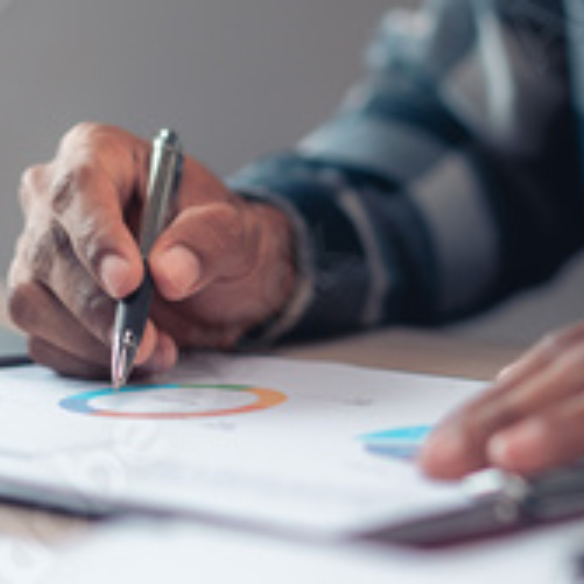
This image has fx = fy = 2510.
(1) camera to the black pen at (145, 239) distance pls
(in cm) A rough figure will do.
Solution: Around 98 cm.
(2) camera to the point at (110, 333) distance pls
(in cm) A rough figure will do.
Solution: Around 95 cm.
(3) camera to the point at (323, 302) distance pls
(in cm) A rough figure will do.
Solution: Around 116 cm.
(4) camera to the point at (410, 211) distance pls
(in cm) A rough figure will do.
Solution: Around 134 cm.
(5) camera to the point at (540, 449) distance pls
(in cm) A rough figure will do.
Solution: Around 69 cm.
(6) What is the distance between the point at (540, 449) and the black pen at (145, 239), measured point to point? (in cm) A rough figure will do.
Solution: roughly 34 cm
